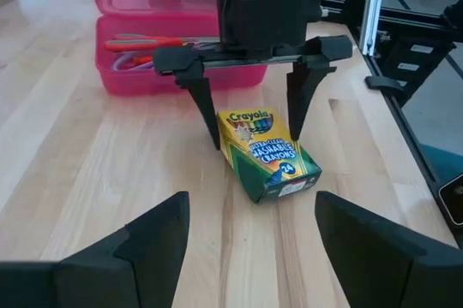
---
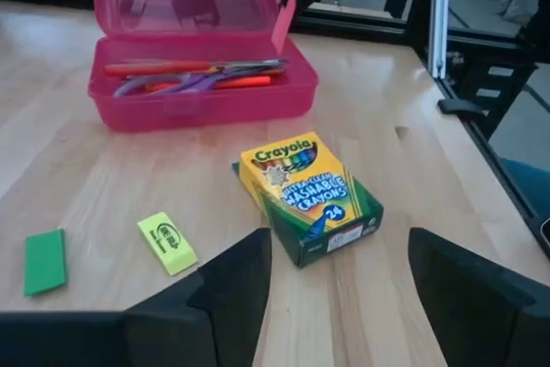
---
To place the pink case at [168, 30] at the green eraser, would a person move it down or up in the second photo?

Down.

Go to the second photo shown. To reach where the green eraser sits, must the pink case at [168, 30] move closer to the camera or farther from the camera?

Closer.

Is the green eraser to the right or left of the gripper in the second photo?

Left.

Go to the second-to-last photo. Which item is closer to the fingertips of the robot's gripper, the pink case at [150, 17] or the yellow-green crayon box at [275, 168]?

The yellow-green crayon box.

